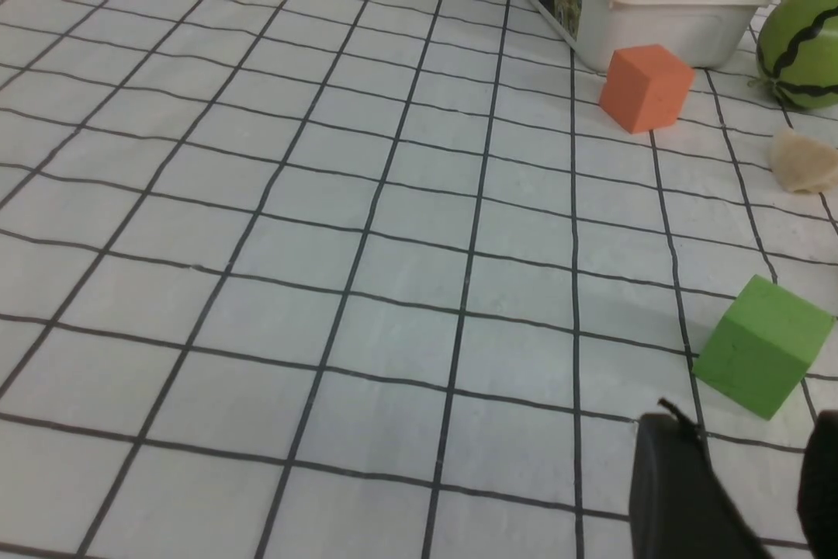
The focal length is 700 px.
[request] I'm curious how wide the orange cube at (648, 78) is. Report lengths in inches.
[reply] Around 1.8 inches.
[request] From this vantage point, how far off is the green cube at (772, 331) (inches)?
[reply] Around 10.1 inches.
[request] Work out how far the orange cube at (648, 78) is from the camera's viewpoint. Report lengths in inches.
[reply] Around 14.9 inches.
